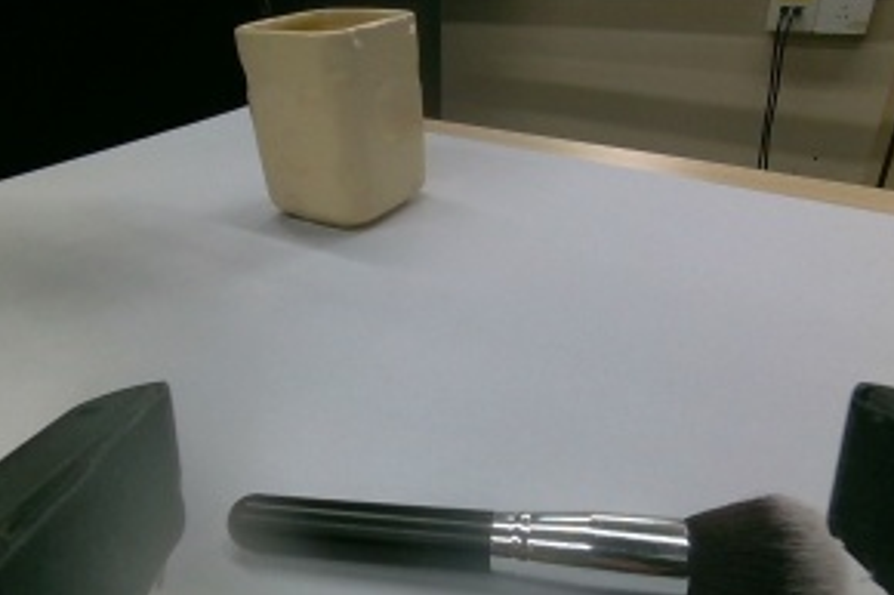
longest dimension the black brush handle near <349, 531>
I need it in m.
0.076 m
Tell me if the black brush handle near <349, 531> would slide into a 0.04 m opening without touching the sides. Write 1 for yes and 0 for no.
1
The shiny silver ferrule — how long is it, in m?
0.050 m
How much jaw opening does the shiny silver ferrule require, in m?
0.017 m
